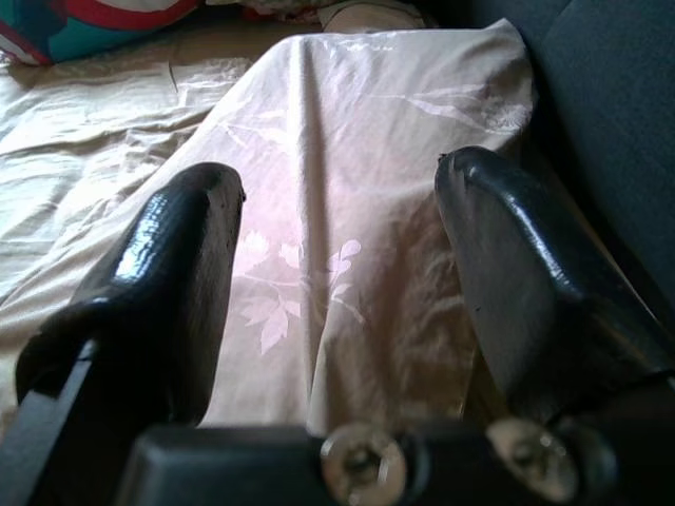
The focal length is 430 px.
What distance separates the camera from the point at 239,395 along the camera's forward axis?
0.24m

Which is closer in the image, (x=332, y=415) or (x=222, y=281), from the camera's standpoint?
(x=222, y=281)

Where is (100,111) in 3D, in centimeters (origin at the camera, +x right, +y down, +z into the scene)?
(-40.0, -23.0, 72.0)

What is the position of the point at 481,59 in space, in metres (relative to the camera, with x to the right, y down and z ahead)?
(0.160, -0.205, 0.465)

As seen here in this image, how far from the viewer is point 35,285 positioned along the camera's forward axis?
0.35m

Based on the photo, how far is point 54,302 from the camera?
0.33m

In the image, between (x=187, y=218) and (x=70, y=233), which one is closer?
(x=187, y=218)

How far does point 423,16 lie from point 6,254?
0.77m

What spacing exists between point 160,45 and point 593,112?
0.78 m

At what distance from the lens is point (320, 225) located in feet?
1.07

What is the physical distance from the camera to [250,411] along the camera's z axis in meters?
0.23

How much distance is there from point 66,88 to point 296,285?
75.4 centimetres

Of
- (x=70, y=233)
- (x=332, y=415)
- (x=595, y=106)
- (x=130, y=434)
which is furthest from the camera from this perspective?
(x=70, y=233)

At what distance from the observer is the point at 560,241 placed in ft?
0.20

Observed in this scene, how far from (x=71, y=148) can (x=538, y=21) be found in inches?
26.82

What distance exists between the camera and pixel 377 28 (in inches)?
27.22

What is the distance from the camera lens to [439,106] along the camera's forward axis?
0.42m

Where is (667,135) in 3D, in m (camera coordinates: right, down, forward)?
(0.264, -0.088, 0.336)

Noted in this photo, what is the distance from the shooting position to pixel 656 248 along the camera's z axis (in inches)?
14.60

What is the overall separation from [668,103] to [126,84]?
798 millimetres

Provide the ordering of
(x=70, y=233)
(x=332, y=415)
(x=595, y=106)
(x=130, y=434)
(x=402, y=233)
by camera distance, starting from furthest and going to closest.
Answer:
(x=70, y=233)
(x=595, y=106)
(x=402, y=233)
(x=332, y=415)
(x=130, y=434)

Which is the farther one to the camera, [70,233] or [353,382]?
[70,233]

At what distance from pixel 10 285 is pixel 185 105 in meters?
0.38
